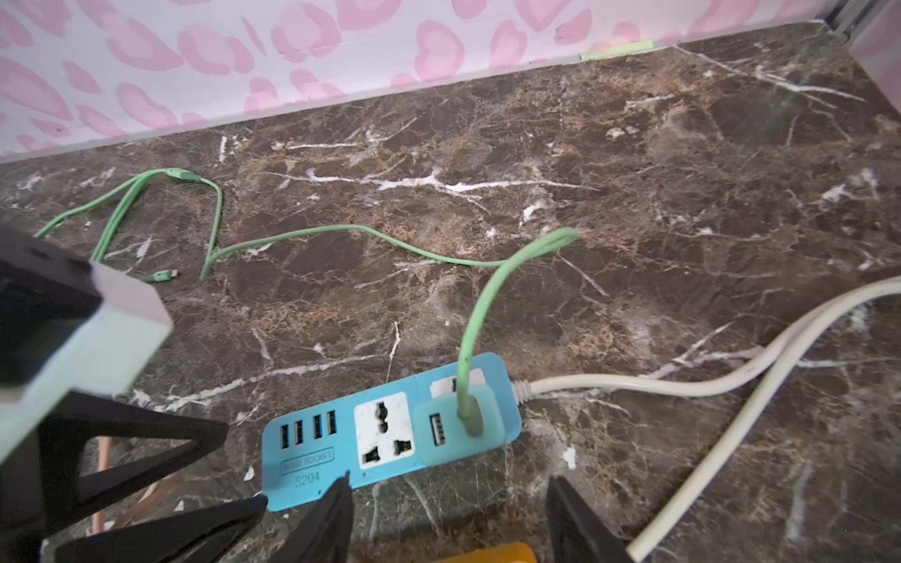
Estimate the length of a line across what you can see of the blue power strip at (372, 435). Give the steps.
Real size ≈ 15.8 cm
Edge pixels: (262, 469), (513, 393)
Apparent size = sqrt((513 - 262)^2 + (469 - 393)^2) = 262 px
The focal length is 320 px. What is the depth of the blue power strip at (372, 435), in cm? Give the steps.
Depth = focal length * real size / apparent size = 320 * 15.8 / 262 = 19.3 cm
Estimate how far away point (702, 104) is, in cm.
28.4
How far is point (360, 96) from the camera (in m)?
0.36
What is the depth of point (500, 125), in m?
0.31
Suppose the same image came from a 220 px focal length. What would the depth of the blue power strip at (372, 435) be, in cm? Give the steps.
Depth = focal length * real size / apparent size = 220 * 15.8 / 262 = 13.3 cm
